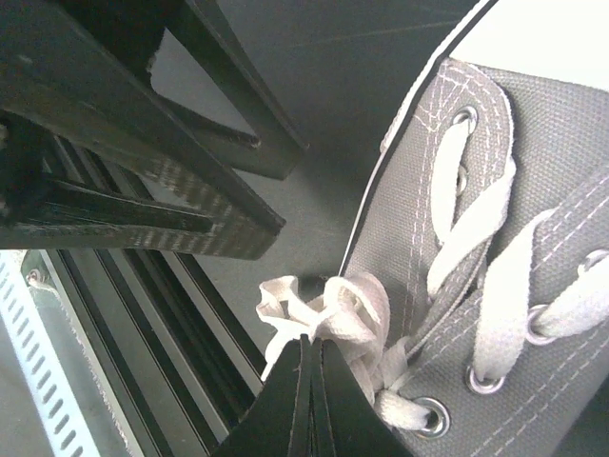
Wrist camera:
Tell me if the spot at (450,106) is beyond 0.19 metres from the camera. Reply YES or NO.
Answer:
NO.
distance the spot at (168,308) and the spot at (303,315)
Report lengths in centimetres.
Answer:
11.9 centimetres.
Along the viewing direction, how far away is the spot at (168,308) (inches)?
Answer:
8.1 inches.
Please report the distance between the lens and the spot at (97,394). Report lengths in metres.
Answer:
0.218 metres.
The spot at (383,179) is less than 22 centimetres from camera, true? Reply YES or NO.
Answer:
YES.
